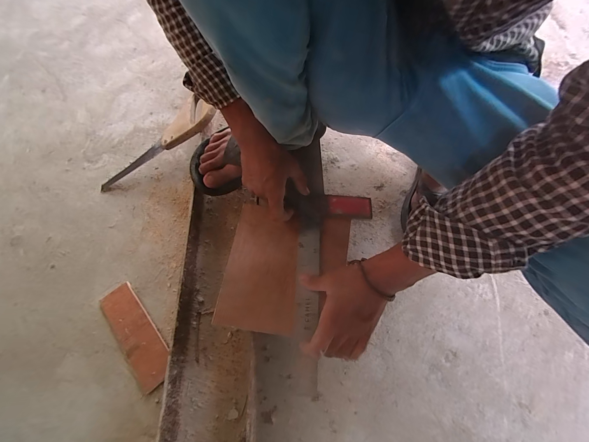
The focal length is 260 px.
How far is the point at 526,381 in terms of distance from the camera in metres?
0.44

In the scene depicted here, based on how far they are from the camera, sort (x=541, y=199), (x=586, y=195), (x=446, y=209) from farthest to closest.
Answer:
(x=446, y=209)
(x=541, y=199)
(x=586, y=195)

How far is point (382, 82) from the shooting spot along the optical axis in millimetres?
289

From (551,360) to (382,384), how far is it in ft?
0.99

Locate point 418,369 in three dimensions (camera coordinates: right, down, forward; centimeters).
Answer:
(21.2, 25.6, 44.1)

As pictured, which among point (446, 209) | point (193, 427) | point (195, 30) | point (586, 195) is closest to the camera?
point (586, 195)

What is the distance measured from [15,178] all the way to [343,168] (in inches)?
29.59

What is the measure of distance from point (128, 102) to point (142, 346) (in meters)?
0.60

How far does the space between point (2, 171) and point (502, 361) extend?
3.646ft

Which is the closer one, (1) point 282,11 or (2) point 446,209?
(1) point 282,11

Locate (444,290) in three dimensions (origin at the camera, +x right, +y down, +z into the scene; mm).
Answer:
(287, 132, 492)

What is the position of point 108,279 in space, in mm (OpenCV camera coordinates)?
(-360, 114, 497)

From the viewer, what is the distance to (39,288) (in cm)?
49.2

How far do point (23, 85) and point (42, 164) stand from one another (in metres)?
0.29

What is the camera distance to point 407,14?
0.832 feet

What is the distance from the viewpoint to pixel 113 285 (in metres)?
0.49

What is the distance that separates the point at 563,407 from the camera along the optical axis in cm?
42.3

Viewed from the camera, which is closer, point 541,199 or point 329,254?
point 541,199

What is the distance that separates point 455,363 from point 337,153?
0.48 meters

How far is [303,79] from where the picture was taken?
11.50 inches

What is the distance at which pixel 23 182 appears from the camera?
580 millimetres

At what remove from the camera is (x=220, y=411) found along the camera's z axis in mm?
381

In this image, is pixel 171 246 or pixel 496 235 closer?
pixel 496 235
